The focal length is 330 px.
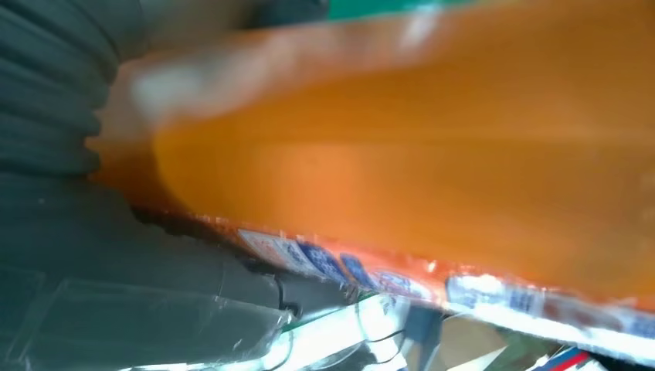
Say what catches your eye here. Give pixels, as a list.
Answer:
- held bottle (401,202)

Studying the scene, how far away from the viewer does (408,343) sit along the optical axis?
2.654 feet
